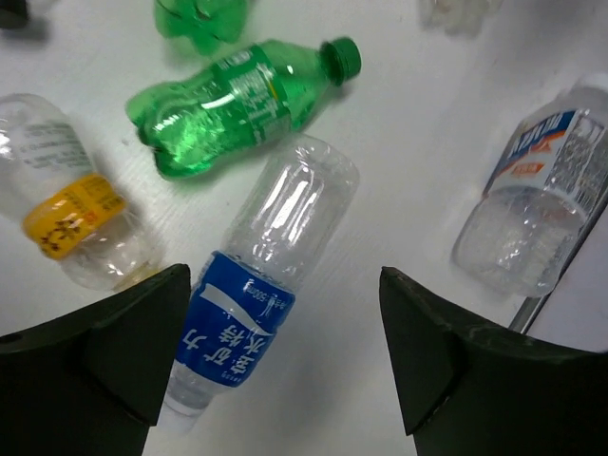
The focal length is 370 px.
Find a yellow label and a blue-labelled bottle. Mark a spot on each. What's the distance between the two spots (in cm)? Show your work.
Yellow label: at (70, 216), depth ≈ 21.0 cm
Blue-labelled bottle: at (231, 320), depth ≈ 22.1 cm
Gap in the image plane ≈ 10.9 cm
Depth gap = 22.1 - 21.0 = 1.1 cm
Straight-line distance = sqrt(gap in the image plane^2 + depth gap^2) = sqrt(10.9^2 + 1.1^2) = 11.0 cm
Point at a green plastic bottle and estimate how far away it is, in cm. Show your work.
Location: (212, 23)
Edge pixels: (157, 27), (243, 27)
Apparent size = 243 - 157 = 86 px
Actual size ≈ 5.5 cm
Distance from the camera = focal length * actual size / apparent size = 370 * 5.5 / 86 = 23.7 cm
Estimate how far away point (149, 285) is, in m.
0.117
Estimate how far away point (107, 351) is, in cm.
8.8
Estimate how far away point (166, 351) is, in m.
0.126
